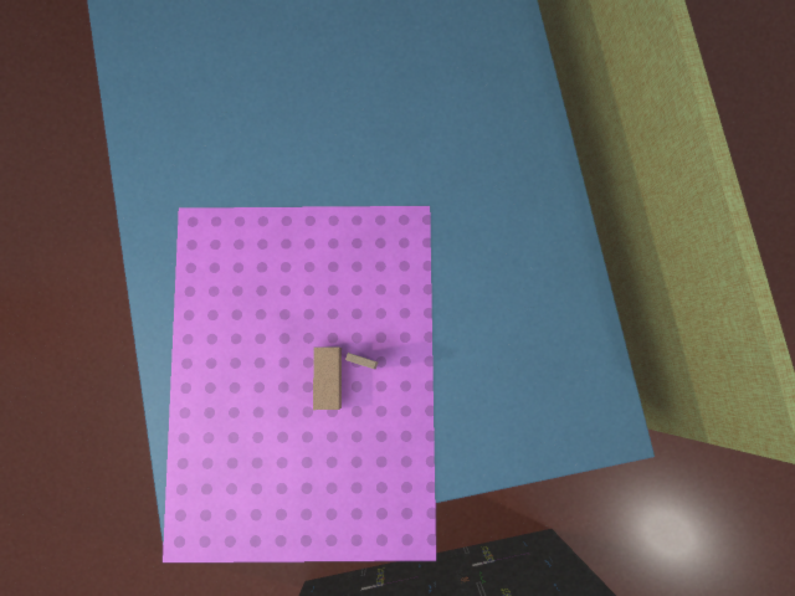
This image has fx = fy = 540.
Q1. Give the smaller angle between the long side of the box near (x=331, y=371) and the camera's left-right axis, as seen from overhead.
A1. about 90 deg

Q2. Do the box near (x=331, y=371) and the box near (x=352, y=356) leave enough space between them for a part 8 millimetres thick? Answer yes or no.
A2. yes

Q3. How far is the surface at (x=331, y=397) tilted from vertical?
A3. about 90 deg

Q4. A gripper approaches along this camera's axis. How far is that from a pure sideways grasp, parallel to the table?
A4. about 83 deg

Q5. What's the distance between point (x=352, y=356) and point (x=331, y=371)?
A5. about 52 millimetres

